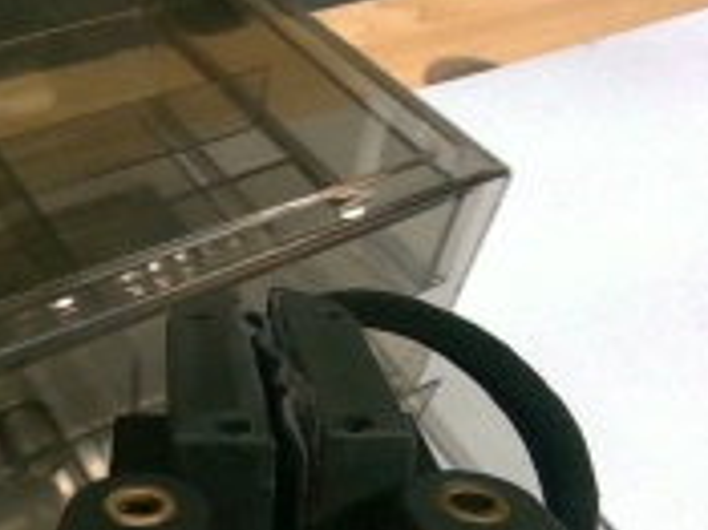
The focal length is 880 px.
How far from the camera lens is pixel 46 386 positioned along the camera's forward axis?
0.137 metres

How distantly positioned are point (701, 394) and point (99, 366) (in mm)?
220

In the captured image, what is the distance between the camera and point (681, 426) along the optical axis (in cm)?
28.9

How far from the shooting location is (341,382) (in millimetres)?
88

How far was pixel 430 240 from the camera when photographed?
0.185 metres

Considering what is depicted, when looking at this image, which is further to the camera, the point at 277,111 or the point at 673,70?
the point at 673,70

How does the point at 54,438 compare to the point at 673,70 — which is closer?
the point at 54,438

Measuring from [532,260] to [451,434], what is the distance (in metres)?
0.089

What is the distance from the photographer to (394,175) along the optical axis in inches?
6.92

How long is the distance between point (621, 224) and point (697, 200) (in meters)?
0.040

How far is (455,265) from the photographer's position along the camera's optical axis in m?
0.197

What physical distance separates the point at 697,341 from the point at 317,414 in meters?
0.263

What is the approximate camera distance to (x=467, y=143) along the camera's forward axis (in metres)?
0.184

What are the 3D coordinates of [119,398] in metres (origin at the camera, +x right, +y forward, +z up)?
(-0.042, 0.151, -0.024)

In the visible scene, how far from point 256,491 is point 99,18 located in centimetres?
19.5

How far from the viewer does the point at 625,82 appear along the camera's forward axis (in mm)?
427

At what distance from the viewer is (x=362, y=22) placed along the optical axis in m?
0.467

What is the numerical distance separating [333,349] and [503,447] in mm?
186

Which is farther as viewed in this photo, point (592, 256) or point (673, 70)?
point (673, 70)

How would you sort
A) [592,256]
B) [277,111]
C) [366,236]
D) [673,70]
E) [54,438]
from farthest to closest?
[673,70] > [592,256] > [277,111] > [366,236] > [54,438]

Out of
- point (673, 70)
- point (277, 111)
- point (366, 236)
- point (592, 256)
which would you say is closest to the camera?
point (366, 236)

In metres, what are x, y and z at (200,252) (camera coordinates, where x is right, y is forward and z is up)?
(-0.027, 0.150, 0.002)

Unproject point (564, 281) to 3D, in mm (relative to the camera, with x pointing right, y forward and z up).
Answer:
(70, 327, -6)
